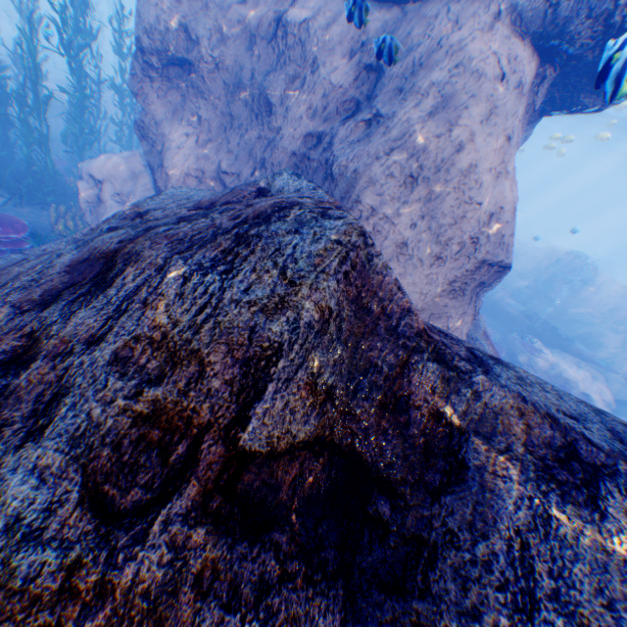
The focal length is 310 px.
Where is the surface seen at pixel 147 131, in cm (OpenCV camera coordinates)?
(-423, -463, 798)

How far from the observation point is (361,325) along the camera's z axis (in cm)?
225

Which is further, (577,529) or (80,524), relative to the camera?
(577,529)

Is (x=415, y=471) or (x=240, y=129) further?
(x=240, y=129)

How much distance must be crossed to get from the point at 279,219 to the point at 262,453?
1717 mm

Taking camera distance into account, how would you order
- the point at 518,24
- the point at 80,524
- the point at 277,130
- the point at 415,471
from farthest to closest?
the point at 277,130 > the point at 518,24 > the point at 415,471 > the point at 80,524

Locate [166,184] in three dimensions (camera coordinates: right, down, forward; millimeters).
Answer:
(-3665, -3202, 7793)

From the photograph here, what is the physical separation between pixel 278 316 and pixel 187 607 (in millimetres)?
1375

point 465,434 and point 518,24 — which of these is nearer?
point 465,434

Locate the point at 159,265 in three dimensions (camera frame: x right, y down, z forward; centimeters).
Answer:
(-108, -34, 220)

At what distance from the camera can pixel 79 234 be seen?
410 centimetres

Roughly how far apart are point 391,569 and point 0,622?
1672 millimetres

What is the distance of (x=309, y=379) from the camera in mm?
1827

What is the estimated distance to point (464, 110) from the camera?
519 cm

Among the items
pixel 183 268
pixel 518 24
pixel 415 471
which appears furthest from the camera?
pixel 518 24

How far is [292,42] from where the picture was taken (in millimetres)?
6551

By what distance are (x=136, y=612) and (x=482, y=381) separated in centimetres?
218

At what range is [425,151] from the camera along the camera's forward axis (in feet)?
17.2

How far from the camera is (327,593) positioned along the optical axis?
5.20ft

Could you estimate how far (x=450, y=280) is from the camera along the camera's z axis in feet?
18.8

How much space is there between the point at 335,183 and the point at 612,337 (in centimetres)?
1684

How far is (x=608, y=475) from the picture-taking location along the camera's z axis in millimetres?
1680

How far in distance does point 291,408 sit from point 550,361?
15914 millimetres
